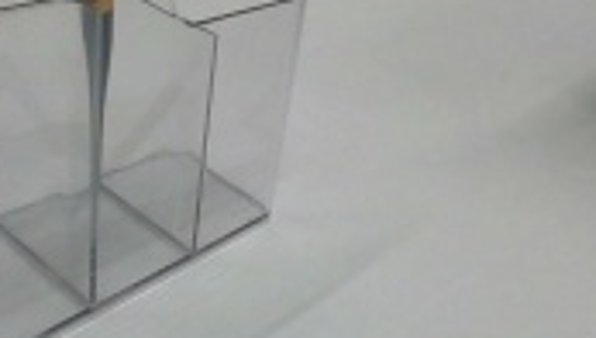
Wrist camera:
The spot at pixel (x=249, y=194) sits 263 mm from the camera.
Of the spot at pixel (x=525, y=87) and the spot at pixel (x=570, y=32), nearest the camera position is the spot at pixel (x=525, y=87).
Straight-line distance, the spot at pixel (x=25, y=301) to the spot at pixel (x=256, y=136): 92 mm.
Weighing the spot at pixel (x=256, y=136) against the spot at pixel (x=129, y=150) for camera distance, the nearer is the spot at pixel (x=129, y=150).
As far as I can tell, the spot at pixel (x=356, y=132) is 349 mm from the camera.
